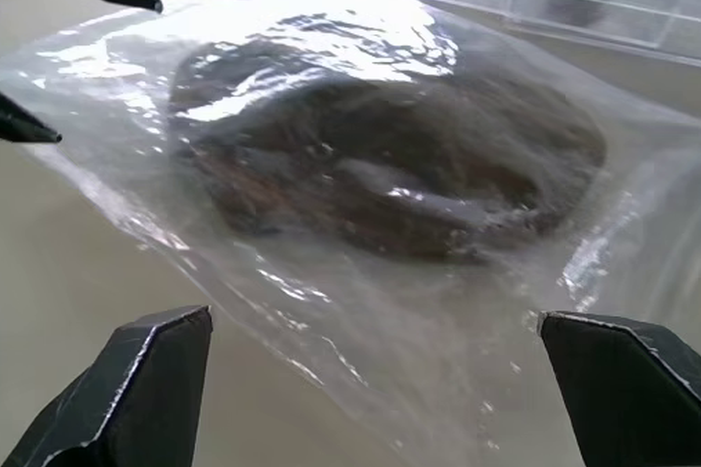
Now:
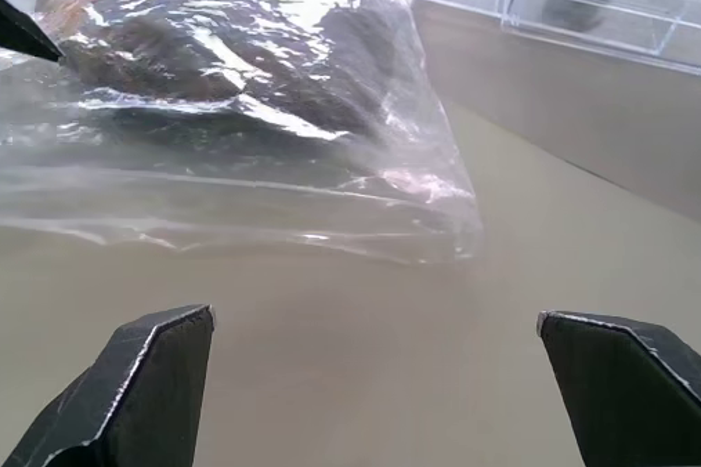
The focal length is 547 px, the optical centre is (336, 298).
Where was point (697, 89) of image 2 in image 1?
[694, 80]
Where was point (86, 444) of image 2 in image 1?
on the gripper
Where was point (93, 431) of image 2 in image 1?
on the gripper
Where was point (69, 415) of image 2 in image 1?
on the gripper
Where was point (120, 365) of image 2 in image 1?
on the gripper
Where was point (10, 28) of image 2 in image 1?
moved
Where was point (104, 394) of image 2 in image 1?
on the gripper
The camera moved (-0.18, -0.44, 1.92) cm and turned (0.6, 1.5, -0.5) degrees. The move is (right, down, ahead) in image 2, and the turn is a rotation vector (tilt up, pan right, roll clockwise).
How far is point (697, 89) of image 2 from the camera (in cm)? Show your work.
In image 1: (694, 80)
Lens distortion: small
Without the rotation = (694, 80) rotated by (-0.6, -1.5, 0.5) degrees = (674, 93)
Disparity in x = 674 − 697 = -23 px
Pixels from centre = 674 − 336 = 338 px
Depth = (focal length × move right − pixels from centre × move ahead) / disparity = (547 × (-0.18) − 338 × 1.92) / (-23) = (-98.46 − 648.96) / (-23) = -747.42 / (-23) = 32.5 cm
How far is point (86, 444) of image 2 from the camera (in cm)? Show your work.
In image 1: it moves with the camera, so can't triangulate
Depth by eye ≈ 5.6 cm
